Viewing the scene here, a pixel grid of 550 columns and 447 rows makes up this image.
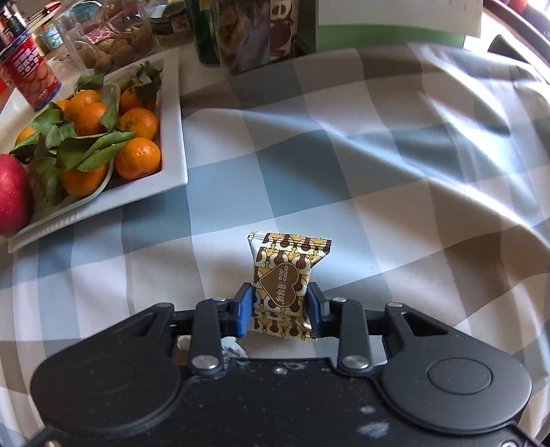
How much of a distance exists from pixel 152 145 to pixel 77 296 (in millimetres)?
146

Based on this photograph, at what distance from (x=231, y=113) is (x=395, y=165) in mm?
150

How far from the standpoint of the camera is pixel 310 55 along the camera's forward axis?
19.7cm

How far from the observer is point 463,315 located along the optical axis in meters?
0.162

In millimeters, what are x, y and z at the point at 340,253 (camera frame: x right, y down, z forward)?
(42, 20, 181)

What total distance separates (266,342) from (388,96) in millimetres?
239

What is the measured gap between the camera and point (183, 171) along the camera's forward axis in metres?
0.182

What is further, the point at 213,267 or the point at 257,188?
the point at 257,188

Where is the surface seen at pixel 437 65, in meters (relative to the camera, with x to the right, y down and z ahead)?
(0.162, -0.168, 0.192)

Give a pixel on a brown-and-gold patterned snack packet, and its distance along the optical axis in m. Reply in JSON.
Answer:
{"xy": [281, 271], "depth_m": 0.130}

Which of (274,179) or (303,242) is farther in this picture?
(274,179)

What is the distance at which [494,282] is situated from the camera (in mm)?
166

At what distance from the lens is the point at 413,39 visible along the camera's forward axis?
0.197m

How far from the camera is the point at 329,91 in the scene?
0.218m

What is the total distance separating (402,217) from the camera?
0.186 metres

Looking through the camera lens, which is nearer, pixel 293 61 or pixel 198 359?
pixel 198 359

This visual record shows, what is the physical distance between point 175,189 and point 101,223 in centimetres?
7.7

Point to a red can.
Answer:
[29, 69]

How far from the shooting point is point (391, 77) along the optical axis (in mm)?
205
